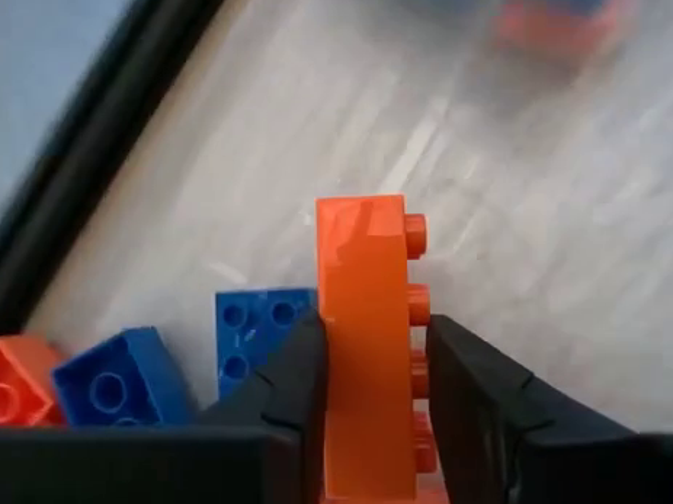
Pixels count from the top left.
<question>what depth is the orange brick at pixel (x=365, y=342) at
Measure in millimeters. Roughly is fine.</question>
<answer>96</answer>
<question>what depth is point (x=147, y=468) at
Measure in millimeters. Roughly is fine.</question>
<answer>35</answer>
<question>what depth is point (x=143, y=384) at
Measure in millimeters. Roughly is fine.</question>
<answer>149</answer>
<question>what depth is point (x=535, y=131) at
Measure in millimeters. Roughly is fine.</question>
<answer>161</answer>
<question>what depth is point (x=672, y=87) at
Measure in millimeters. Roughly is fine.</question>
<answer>157</answer>
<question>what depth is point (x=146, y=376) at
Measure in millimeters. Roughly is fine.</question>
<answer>146</answer>
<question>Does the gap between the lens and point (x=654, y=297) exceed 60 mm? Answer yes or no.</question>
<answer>Yes.</answer>
